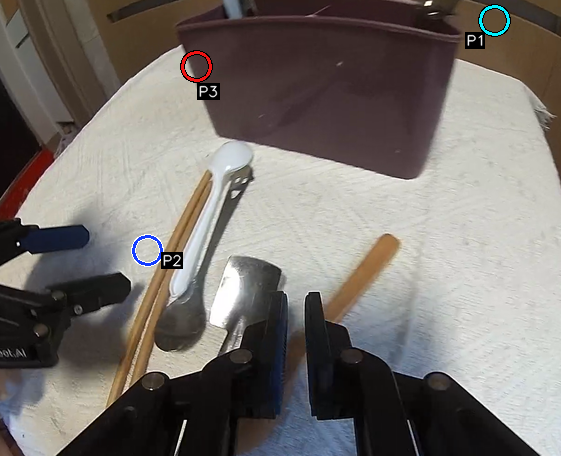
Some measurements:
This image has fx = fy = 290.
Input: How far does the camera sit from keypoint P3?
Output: Roughly 17.8 centimetres from the viewpoint.
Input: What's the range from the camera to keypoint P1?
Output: I'd say 21.7 centimetres.
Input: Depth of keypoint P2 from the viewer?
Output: Its depth is about 18.0 centimetres.
